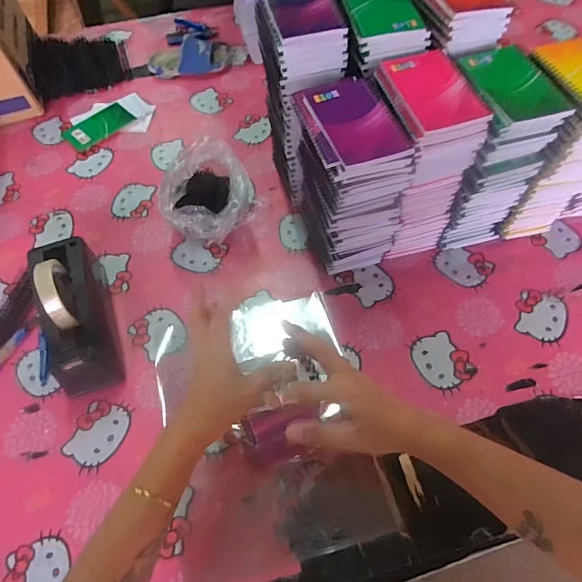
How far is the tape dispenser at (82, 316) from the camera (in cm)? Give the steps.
Edges: (59, 240), (93, 391)
True size ≈ 21.1 cm
Size in pixels = sqrt((93 - 59)^2 + (391 - 240)^2) = 155 px
Focal length ≈ 440 px
Distance from the camera = focal length * true size / size in pixels = 440 * 21.1 / 155 = 59.9 cm
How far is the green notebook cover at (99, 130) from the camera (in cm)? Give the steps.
Edges: (69, 144), (126, 109)
True size ≈ 13.1 cm
Size in pixels = sqrt((126 - 69)^2 + (144 - 109)^2) = 67 px
Distance from the camera = focal length * true size / size in pixels = 440 * 13.1 / 67 = 86.0 cm
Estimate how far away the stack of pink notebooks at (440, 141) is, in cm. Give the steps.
Edges: (421, 52), (434, 247)
True size ≈ 27.6 cm
Size in pixels = sqrt((434 - 421)^2 + (247 - 52)^2) = 195 px
Distance from the camera = focal length * true size / size in pixels = 440 * 27.6 / 195 = 62.3 cm
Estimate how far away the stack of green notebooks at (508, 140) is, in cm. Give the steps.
Edges: (512, 45), (494, 240)
True size ≈ 27.9 cm
Size in pixels = sqrt((512 - 494)^2 + (240 - 45)^2) = 196 px
Distance from the camera = focal length * true size / size in pixels = 440 * 27.9 / 196 = 62.6 cm
